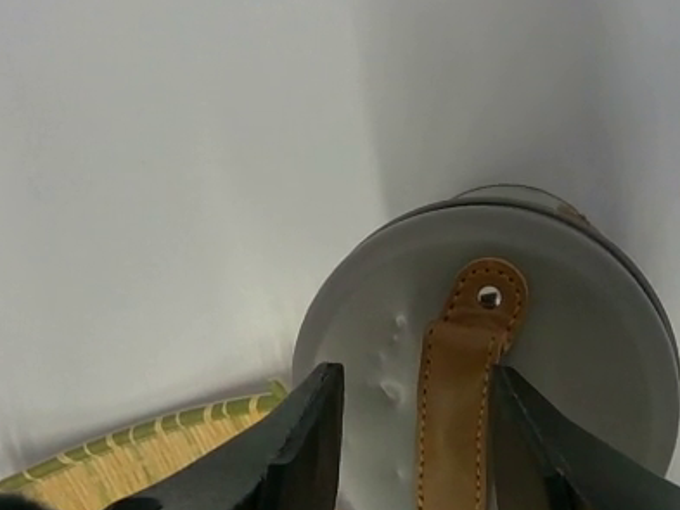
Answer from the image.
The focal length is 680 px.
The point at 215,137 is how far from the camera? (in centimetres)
36.3 centimetres
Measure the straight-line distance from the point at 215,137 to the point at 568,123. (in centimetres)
17.8 centimetres
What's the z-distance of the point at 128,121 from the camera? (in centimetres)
37.6 centimetres
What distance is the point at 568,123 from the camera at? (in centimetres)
31.3 centimetres
